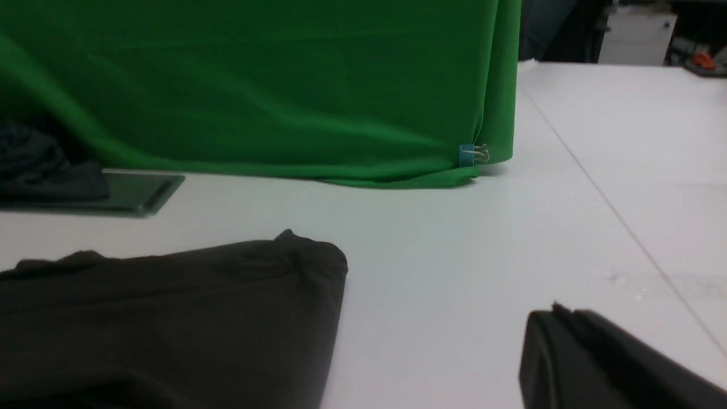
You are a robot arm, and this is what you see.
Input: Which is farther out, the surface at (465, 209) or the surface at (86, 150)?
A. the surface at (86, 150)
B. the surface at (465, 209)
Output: A
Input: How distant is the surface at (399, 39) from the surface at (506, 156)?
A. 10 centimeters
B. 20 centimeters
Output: B
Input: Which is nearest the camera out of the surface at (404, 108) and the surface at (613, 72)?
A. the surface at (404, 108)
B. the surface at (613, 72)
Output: A
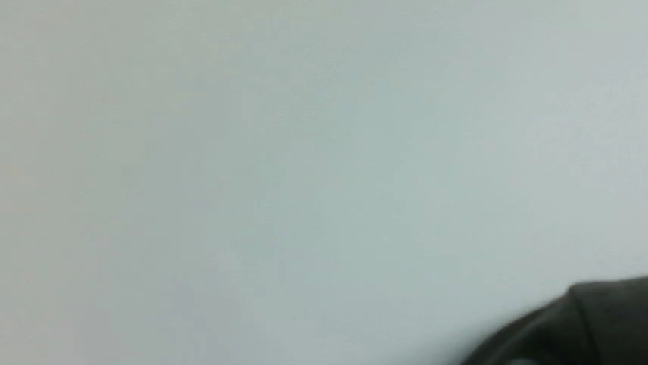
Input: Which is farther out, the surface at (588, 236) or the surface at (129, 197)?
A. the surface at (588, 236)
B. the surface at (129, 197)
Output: B
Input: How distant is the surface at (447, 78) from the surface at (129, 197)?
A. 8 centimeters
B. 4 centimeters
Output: A
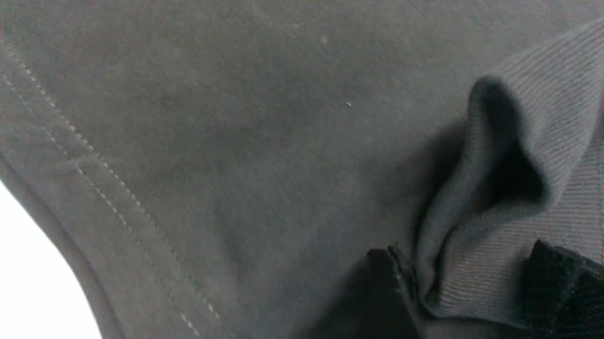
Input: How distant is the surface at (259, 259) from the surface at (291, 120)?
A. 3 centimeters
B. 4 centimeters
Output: B
